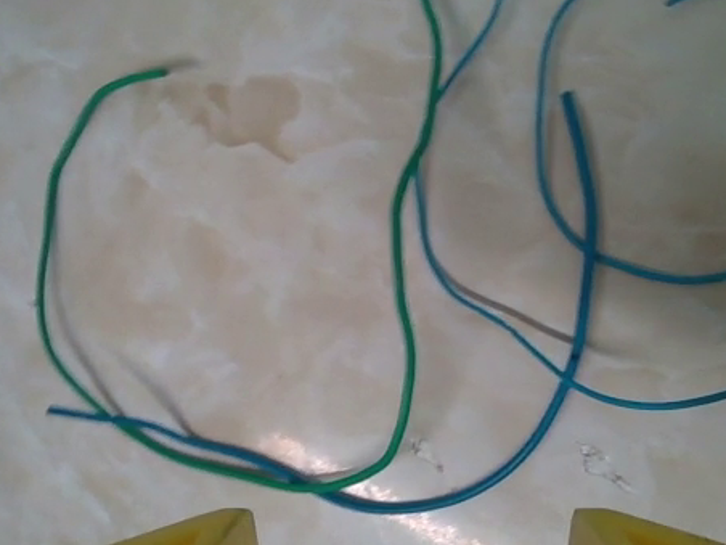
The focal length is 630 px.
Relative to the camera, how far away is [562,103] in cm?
17.7

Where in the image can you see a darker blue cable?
(588, 246)

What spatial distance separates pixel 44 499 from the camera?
0.266 metres

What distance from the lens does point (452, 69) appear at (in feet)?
0.630

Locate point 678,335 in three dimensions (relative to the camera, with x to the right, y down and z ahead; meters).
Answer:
(0.084, 0.017, 0.161)

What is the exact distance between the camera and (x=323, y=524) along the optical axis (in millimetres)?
207

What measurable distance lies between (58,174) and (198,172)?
0.233 feet

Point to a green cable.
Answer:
(399,262)

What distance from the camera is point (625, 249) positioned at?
168 millimetres

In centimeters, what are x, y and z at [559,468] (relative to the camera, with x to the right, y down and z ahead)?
(5.6, 5.6, 17.4)

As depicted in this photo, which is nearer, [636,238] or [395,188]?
[636,238]

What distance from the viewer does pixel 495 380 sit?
18.3 cm

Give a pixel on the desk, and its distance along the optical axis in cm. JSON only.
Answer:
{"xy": [185, 5], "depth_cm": 23.8}

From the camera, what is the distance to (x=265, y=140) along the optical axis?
0.221 meters

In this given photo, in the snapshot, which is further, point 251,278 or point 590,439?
point 251,278

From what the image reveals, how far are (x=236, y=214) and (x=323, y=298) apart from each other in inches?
1.78

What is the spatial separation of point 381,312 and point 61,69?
171 mm

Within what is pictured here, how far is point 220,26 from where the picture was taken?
23.1 centimetres

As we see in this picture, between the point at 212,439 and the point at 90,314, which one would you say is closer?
the point at 212,439

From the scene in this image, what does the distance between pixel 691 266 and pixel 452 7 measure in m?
0.103
